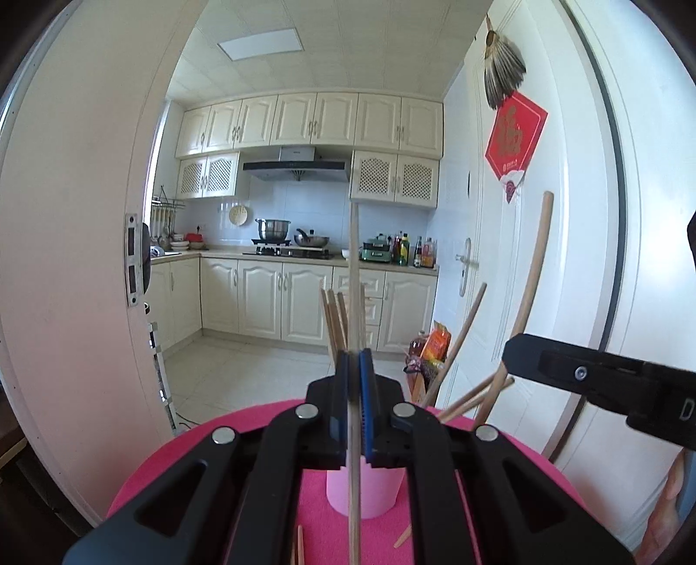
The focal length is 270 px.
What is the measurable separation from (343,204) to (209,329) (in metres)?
1.718

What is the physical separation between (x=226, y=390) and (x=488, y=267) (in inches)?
63.58

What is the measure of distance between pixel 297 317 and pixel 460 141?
1.838 m

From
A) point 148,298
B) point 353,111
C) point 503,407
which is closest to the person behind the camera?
point 503,407

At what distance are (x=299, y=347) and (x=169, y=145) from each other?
2.390 m

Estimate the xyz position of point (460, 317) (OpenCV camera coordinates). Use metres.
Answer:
(0.477, 0.116, 1.084)

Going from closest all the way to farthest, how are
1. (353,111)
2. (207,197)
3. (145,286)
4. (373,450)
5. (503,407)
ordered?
(373,450) → (503,407) → (145,286) → (353,111) → (207,197)

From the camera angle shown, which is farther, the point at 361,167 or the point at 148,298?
the point at 361,167

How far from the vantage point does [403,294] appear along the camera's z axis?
2060 millimetres

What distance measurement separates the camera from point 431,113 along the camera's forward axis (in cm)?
186.9

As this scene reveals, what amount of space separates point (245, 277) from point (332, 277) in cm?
73.1

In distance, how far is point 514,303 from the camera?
0.649 metres

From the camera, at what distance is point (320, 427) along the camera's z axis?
0.247 ft

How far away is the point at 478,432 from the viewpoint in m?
0.065

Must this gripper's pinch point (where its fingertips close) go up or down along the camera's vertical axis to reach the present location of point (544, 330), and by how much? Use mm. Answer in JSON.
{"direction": "down", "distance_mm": 57}

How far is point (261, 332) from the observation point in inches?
87.72

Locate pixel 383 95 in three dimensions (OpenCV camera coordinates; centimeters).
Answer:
(28.8, -169.6, 186.3)

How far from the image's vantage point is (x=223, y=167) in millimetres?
2171

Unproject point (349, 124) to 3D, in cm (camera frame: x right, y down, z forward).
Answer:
(0.0, -140.9, 194.9)

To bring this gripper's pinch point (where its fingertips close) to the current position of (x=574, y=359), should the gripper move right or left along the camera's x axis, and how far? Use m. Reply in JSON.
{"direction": "right", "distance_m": 0.095}

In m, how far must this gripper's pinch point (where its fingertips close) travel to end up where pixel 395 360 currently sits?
2.129

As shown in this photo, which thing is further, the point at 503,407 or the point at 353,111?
the point at 353,111

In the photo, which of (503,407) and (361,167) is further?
(361,167)

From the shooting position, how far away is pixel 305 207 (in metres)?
2.444

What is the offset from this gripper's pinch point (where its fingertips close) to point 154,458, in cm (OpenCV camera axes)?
(-25.2, 18.3, 9.2)

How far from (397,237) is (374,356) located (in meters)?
1.074

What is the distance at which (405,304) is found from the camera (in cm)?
207.5
